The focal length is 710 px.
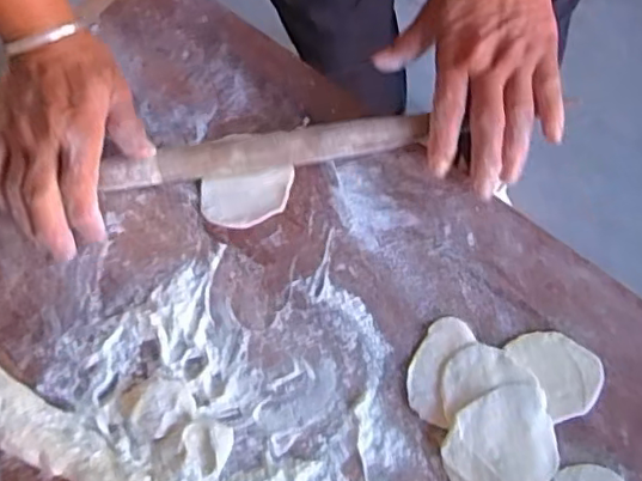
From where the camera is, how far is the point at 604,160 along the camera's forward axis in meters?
1.106

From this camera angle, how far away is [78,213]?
47.8 cm

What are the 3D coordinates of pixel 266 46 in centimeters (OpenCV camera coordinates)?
(-4.0, -14.3, 51.9)

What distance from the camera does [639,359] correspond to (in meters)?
0.438

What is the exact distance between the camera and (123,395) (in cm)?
47.0

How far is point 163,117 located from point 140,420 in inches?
8.24

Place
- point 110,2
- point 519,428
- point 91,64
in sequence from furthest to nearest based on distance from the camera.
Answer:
point 110,2 > point 91,64 > point 519,428

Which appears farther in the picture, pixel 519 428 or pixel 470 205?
pixel 470 205

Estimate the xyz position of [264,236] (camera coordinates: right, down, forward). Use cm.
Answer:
(-3.8, -0.3, 48.8)

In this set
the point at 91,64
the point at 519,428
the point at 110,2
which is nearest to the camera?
the point at 519,428

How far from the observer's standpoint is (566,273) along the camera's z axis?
45.7 centimetres

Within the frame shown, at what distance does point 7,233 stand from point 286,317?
0.669 feet

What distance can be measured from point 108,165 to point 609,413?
0.360 meters

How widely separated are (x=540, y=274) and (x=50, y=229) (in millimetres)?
321

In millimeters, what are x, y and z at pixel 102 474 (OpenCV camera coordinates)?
(-130, 139, 445)

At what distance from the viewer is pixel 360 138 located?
0.473m

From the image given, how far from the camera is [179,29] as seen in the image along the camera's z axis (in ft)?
1.765

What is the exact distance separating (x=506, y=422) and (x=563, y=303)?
0.086m

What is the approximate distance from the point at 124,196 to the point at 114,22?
138 millimetres

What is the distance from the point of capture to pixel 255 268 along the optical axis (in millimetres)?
483

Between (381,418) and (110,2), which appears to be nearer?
(381,418)

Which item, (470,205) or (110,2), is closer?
(470,205)

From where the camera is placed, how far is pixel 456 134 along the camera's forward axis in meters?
0.455
